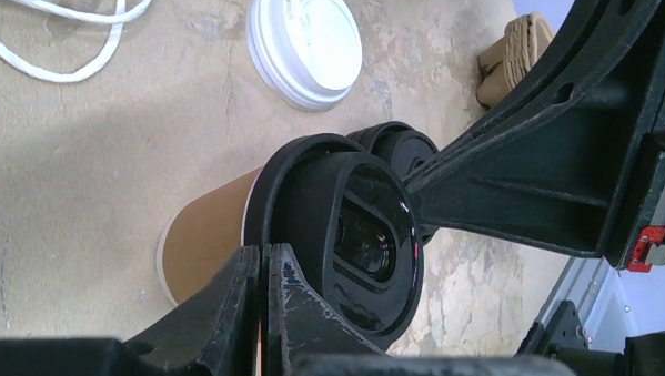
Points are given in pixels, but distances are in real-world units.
Q1. How much is the distance from pixel [319, 253] to pixel [610, 110]?
A1. About 11.6 cm

Q2. How much is the distance from pixel [536, 214] to pixel [401, 270]?
A2. About 6.5 cm

Q3. How much is the distance from pixel [310, 240] to pixel [315, 168]?
A3. About 2.7 cm

Q4. How far is pixel [310, 240] from me, looking through this camera?
A4. About 15.0 cm

Q5. So how far away from us is pixel [536, 214] in this picture?
A5. About 20.5 cm

